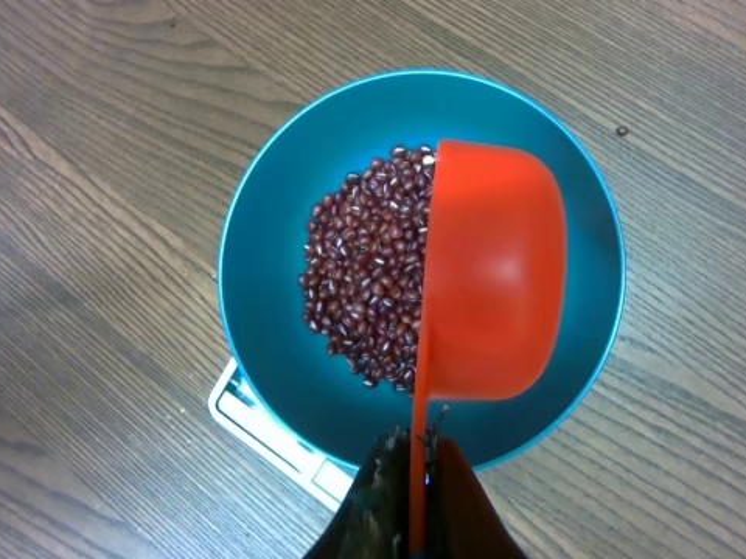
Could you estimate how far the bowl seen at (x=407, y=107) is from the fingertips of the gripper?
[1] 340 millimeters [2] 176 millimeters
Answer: [2] 176 millimeters
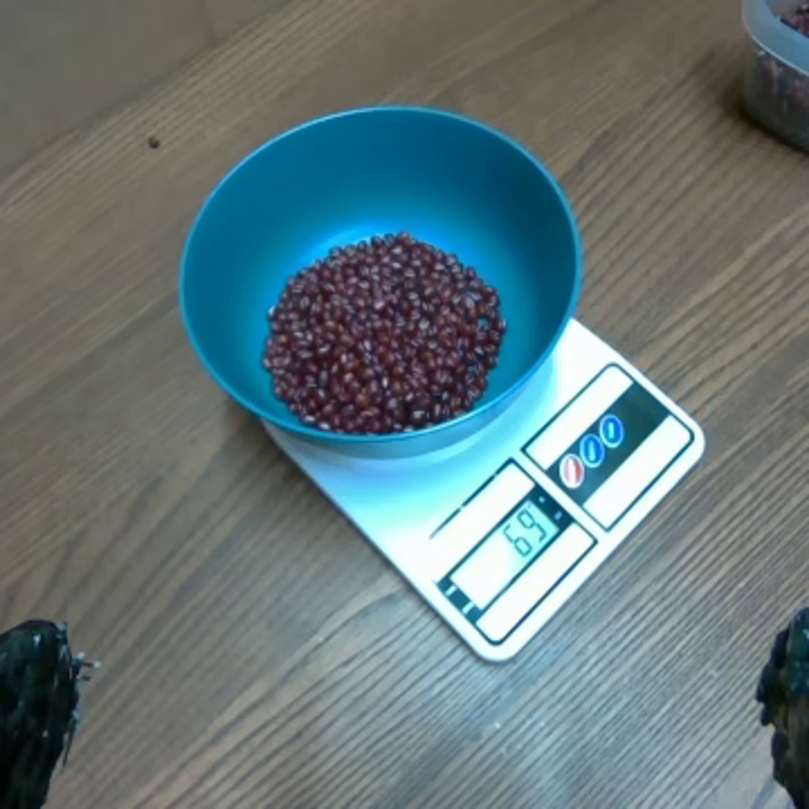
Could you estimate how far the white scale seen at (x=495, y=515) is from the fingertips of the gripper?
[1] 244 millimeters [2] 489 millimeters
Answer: [1] 244 millimeters
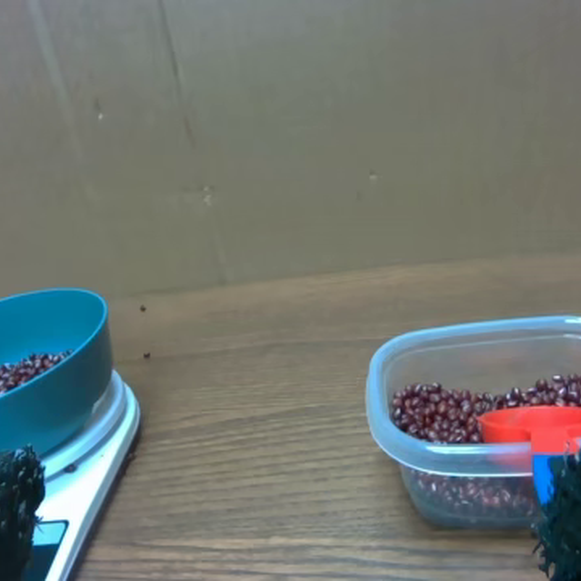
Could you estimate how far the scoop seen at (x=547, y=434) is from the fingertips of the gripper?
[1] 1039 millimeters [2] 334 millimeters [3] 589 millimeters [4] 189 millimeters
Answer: [4] 189 millimeters
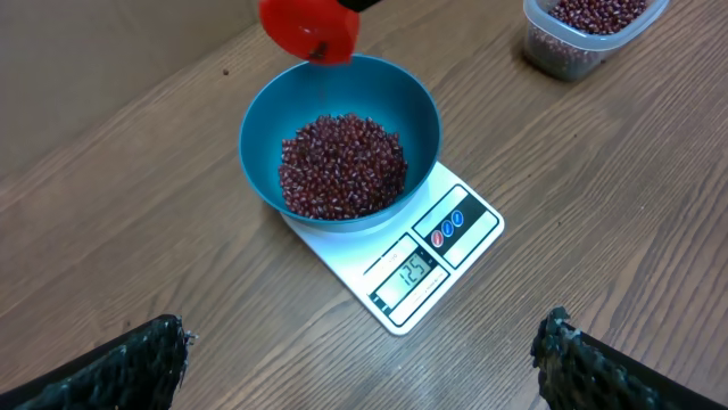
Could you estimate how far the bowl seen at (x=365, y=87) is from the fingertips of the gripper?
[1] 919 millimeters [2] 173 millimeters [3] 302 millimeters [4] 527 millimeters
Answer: [3] 302 millimeters
